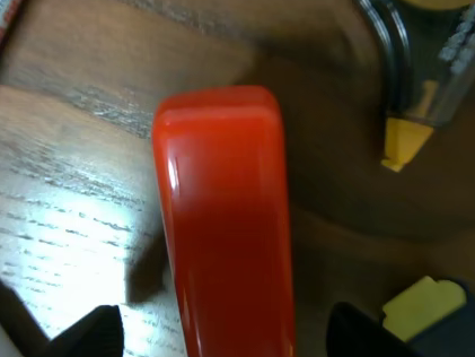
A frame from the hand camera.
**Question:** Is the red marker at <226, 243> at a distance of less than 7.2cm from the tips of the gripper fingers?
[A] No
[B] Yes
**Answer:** B

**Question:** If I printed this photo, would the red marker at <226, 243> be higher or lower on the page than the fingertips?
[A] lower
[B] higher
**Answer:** B

